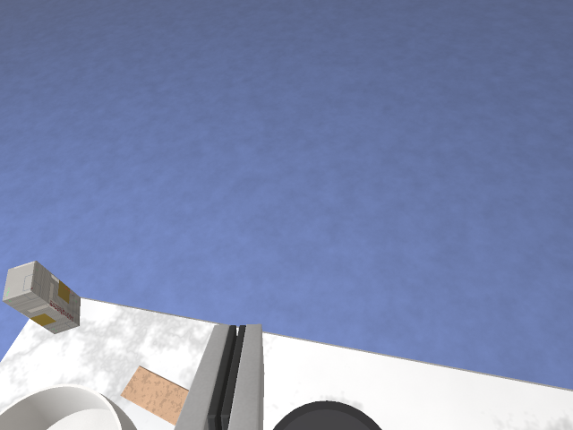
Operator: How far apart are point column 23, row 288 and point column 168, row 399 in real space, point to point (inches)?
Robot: 5
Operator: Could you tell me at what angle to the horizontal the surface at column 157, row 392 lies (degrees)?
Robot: 0
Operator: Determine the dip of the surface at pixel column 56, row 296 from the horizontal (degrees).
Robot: 90
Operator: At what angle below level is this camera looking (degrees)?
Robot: 51
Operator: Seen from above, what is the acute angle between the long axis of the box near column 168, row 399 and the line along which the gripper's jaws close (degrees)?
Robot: 25
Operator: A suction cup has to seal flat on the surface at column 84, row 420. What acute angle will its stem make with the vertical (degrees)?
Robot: 0
